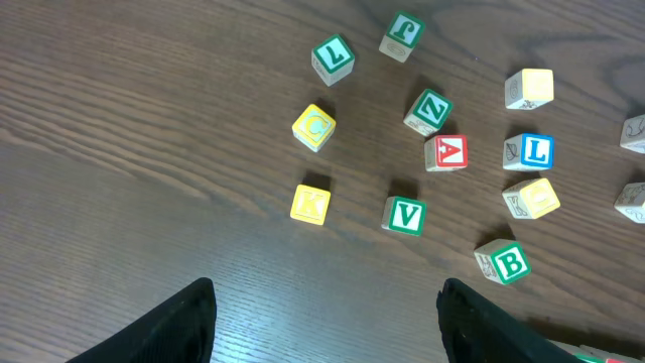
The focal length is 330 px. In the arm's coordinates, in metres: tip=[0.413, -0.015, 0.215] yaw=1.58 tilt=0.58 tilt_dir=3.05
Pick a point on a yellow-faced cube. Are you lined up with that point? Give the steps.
Yellow-faced cube: pixel (314, 126)
Spot straight below the gripper: (309, 244)
Error right in the image ≈ 0.003 m
Error up in the image ≈ 0.106 m
Image right, in the arm's axes = (cos(yaw), sin(yaw)) = (cos(1.58), sin(1.58)) = (-0.009, 1.000)
Image up, in the arm's axes = (-sin(yaw), cos(yaw)) = (-1.000, -0.009)
Move = error right × image right + error up × image up = 0.003 × (-0.009, 1.000) + 0.106 × (-1.000, -0.009) = (-0.106, 0.002) m
New position = tip + move = (0.413, -0.015) + (-0.106, 0.002) = (0.307, -0.013) m
Length of the move = √((-0.106)² + 0.002²) = 0.106 m
Lined up (within 0.02 m)? 0.106 ≥ 0.02, so no
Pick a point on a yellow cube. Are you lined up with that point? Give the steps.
Yellow cube: pixel (531, 200)
Spot straight below the gripper: (309, 244)
Error right in the image ≈ 0.200 m
Error up in the image ≈ 0.042 m
Image right, in the arm's axes = (cos(yaw), sin(yaw)) = (cos(1.58), sin(1.58)) = (-0.009, 1.000)
Image up, in the arm's axes = (-sin(yaw), cos(yaw)) = (-1.000, -0.009)
Move = error right × image right + error up × image up = 0.200 × (-0.009, 1.000) + 0.042 × (-1.000, -0.009) = (-0.044, 0.200) m
New position = tip + move = (0.413, -0.015) + (-0.044, 0.200) = (0.369, 0.185) m
Length of the move = √((-0.044)² + 0.200²) = 0.205 m
Lined up (within 0.02 m)? 0.205 ≥ 0.02, so no
